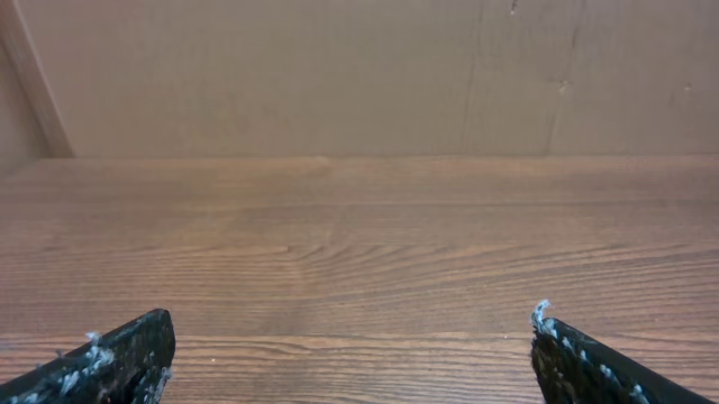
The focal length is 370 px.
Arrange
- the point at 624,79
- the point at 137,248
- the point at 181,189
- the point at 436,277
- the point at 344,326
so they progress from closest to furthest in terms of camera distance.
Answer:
1. the point at 344,326
2. the point at 436,277
3. the point at 137,248
4. the point at 181,189
5. the point at 624,79

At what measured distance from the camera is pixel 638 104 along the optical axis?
580 mm

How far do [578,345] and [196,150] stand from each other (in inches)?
25.66

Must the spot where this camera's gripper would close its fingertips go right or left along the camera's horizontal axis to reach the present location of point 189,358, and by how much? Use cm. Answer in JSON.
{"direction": "left", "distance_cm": 13.2}

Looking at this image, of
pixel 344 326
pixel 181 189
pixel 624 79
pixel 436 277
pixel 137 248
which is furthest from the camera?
pixel 624 79

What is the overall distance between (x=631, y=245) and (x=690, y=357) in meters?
0.149

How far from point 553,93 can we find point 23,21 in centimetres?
80.6

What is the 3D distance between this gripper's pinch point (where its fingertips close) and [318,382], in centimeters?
19.6

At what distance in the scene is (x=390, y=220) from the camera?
0.447 meters

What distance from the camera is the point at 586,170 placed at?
564 millimetres

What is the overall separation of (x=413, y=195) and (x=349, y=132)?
0.176 m

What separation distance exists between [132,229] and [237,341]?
23.9cm

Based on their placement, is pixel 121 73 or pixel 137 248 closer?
pixel 137 248

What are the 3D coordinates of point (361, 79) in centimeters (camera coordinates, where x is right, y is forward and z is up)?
(0.1, 56.4, 19.1)

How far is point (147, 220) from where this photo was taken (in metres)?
0.453

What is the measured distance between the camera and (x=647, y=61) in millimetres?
548

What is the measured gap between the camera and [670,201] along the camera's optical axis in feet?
1.574

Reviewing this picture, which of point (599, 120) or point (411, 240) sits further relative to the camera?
point (599, 120)

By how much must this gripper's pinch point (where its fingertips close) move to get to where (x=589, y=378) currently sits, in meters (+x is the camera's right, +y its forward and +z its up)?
(0.047, -0.022, -0.002)

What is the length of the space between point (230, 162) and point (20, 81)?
0.349 meters

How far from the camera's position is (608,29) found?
0.527 meters

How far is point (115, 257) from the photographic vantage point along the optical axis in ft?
1.278

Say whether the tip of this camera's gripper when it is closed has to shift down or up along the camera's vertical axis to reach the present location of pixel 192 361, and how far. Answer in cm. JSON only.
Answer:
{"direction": "down", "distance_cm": 8.9}

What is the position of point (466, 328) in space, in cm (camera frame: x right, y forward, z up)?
(8.9, 30.4, -10.5)

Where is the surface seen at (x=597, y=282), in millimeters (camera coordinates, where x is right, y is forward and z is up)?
(228, 349, -77)

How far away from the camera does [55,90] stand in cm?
58.0

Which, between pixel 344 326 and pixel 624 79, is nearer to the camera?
pixel 344 326
